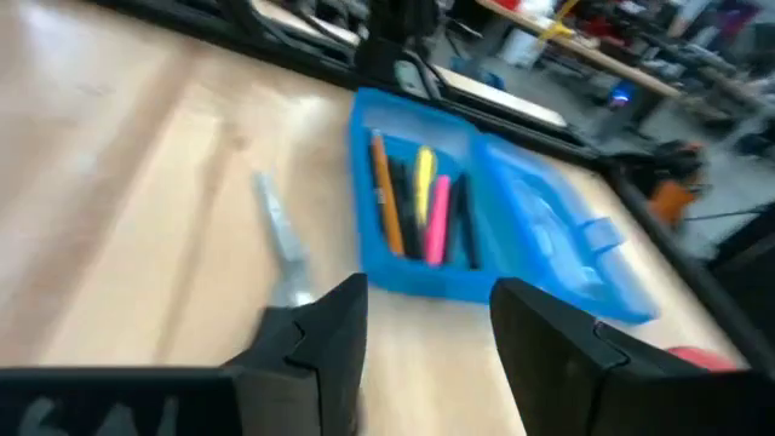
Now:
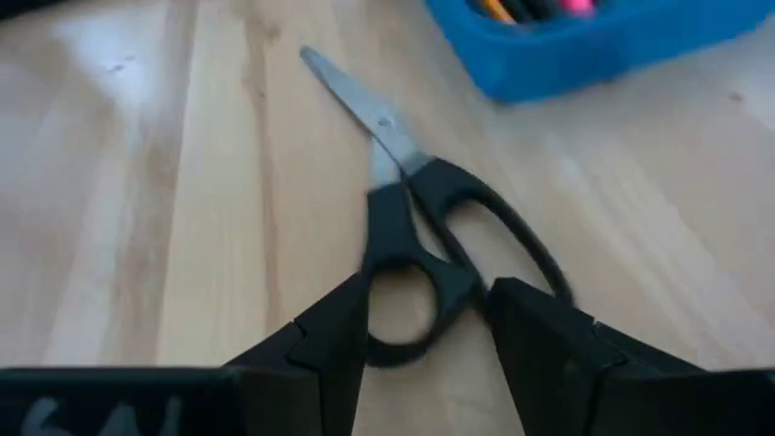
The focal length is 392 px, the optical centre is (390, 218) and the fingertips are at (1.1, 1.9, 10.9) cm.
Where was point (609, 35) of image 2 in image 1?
[442, 280]
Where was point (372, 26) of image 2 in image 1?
[313, 180]
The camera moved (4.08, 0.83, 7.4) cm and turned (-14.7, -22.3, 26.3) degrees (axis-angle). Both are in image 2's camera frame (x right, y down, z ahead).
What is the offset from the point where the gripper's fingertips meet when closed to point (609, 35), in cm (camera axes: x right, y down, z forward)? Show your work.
Same point in image 1: (442, 280)
Lens distortion: small
Without the rotation = (442, 280) rotated by (14.7, 22.3, -26.3) degrees = (612, 110)
Parallax in y = 110 − 35 = 75 px
Pixels from centre = 110 − 218 = -108 px
Depth = (focal length × move down − pixels from centre × move ahead) / parallax = (392 × 0.83 − (-108) × 7.4) / 75 = (325.36 − (-799.2)) / 75 = 1124.56 / 75 = 15.0 cm
Right of the camera ≈ 8.5 cm
Down from the camera ≈ -7.1 cm
From the fingertips = (right, down, depth) − fingertips = (8.5, -7.1, 15.0) − (1.1, 1.9, 10.9) = (7.4, -9.0, 4.1) cm
Between the fingers? no
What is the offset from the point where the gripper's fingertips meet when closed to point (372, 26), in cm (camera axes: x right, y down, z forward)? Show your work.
Same point in image 1: (313, 180)
Lens distortion: small
Without the rotation = (313, 180) rotated by (14.7, 22.3, -26.3) degrees = (430, 82)
Parallax in x = 430 − 372 = 58 px
Pixels from centre = 430 − 390 = 40 px
Depth = (focal length × move right − pixels from centre × move ahead) / parallax = (392 × 4.08 − 40 × 7.4) / 58 = (1599.36 − 296) / 58 = 1303.36 / 58 = 22.5 cm
Right of the camera = (x − centre x) × depth / focal length = (372 − 390) × 22.5 / 392 = -1.0 cm
Down from the camera = (y − centre y) × depth / focal length = (26 − 218) × 22.5 / 392 = -11.0 cm
From the fingertips = (right, down, depth) − fingertips = (-1.0, -11.0, 22.5) − (1.1, 1.9, 10.9) = (-2.1, -12.9, 11.6) cm
Between the fingers? no
